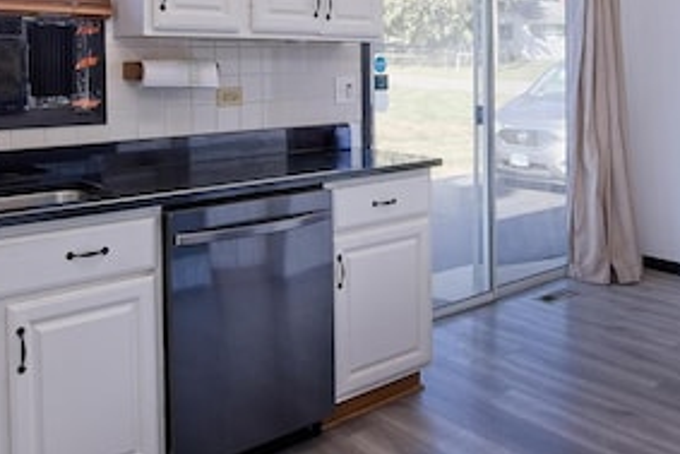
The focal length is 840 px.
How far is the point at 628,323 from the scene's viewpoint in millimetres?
4116

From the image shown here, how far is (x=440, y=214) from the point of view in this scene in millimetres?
4312

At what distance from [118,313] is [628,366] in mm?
2196

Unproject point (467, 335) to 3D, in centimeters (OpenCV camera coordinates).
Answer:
(61, 51, 403)

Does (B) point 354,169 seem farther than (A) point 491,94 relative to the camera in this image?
No

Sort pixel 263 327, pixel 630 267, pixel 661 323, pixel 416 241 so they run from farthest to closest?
1. pixel 630 267
2. pixel 661 323
3. pixel 416 241
4. pixel 263 327

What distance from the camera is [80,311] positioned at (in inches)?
92.7

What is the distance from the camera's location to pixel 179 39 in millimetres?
3057

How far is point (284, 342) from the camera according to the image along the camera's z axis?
2.79 m

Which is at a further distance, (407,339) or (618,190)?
(618,190)

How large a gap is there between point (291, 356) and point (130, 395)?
1.82 ft

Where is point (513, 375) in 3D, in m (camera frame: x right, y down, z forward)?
(0.72, 0.61, 3.50)

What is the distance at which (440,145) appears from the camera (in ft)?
13.9

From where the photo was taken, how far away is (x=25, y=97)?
2817 millimetres

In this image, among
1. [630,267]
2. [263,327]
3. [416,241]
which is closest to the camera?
[263,327]

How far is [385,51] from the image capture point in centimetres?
389

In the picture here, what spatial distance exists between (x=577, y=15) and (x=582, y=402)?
7.70 ft

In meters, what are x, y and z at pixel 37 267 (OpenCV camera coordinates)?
(-0.78, 0.10, 2.26)

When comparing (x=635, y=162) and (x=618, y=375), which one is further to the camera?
(x=635, y=162)

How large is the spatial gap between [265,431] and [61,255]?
91 centimetres

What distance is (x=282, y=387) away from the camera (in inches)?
110

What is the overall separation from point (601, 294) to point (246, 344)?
2.59 m

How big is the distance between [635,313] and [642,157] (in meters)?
1.21
